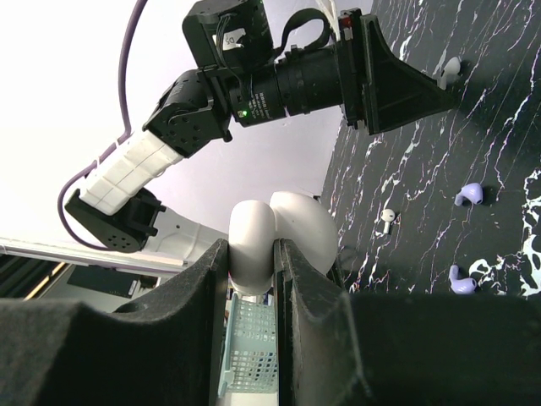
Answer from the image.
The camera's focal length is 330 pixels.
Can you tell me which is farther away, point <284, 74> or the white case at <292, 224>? Point <284, 74>.
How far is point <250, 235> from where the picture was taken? Around 13.6 cm.
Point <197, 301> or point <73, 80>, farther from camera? Point <73, 80>.
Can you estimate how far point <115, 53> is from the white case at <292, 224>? Around 75.9 cm.
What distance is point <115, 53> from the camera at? Around 72.8 cm.
